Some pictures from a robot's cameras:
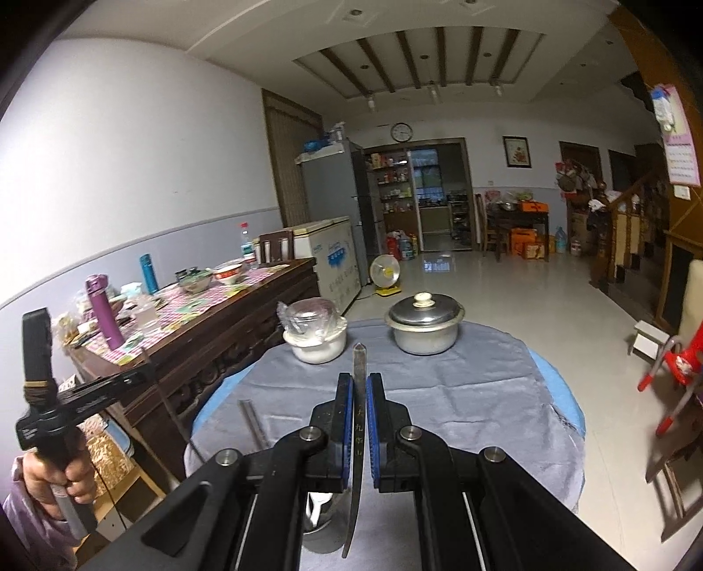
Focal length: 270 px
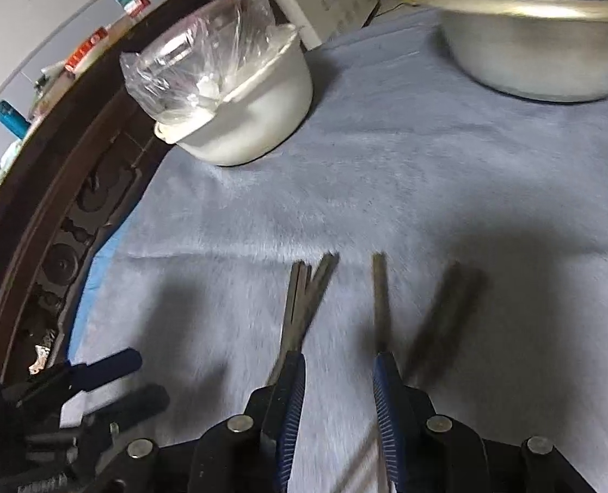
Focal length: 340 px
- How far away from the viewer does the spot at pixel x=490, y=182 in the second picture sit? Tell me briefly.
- 0.185 meters from the camera.
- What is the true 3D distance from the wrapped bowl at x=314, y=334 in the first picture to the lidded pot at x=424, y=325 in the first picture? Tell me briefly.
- roughly 0.280 meters
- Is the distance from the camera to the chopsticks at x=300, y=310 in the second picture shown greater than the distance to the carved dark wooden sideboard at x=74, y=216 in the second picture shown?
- nope
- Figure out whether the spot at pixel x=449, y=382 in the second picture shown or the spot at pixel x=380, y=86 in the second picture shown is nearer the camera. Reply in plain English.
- The spot at pixel x=449, y=382 in the second picture shown, by the look of it.
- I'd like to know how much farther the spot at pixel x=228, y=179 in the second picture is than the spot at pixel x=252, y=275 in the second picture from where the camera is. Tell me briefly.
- Estimated 0.092 meters.
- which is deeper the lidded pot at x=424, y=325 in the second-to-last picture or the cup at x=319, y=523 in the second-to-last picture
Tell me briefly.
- Looks like the lidded pot.
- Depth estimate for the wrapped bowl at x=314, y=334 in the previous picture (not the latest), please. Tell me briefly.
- 0.693 meters, roughly.
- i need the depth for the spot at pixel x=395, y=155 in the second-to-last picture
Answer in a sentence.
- It's about 4.303 meters away.
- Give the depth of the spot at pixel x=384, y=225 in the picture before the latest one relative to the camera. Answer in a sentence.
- It's about 4.691 meters away.
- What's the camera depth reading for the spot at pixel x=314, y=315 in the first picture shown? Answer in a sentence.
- It's about 0.697 meters away.
